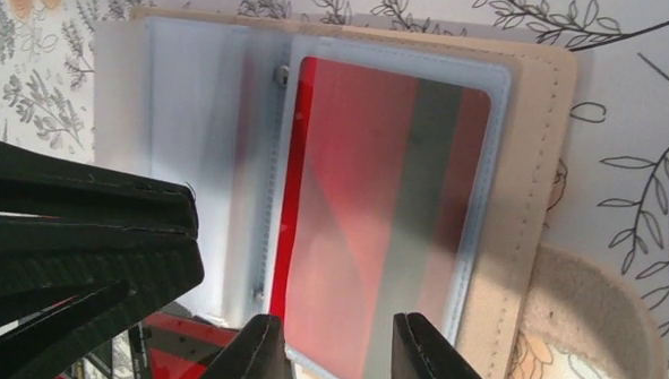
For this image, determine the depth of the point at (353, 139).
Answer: 4.9 inches
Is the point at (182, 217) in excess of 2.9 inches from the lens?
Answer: yep
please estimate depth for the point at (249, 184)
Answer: 5.9 inches
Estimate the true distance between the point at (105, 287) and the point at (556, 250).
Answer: 3.9 inches
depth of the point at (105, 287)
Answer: 4.3 inches
